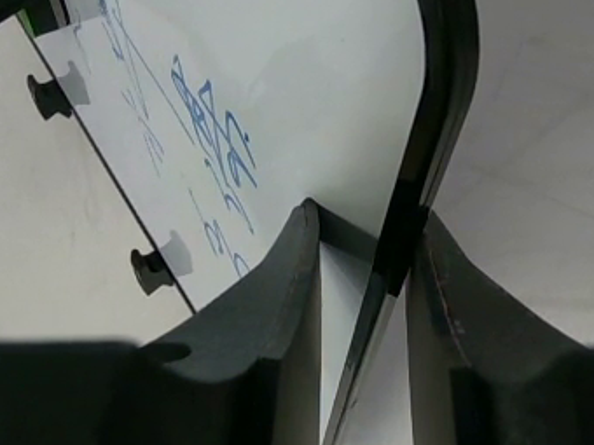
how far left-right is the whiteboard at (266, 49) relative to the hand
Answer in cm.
2 cm left
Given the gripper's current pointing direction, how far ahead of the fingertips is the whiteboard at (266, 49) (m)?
around 0.03 m
